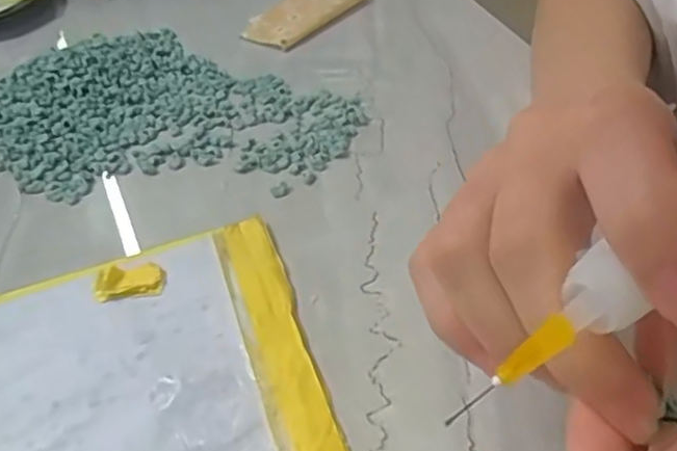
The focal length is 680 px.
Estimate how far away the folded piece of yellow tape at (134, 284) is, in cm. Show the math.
Opposite edges: (94, 285), (166, 276)
Physical span ≈ 2.7 cm
Span in the image = √((166 − 94)² + (285 − 276)²) = 73 px
Distance = focal length × physical span / span in the image = 680 × 2.7 / 73 = 25.2 cm
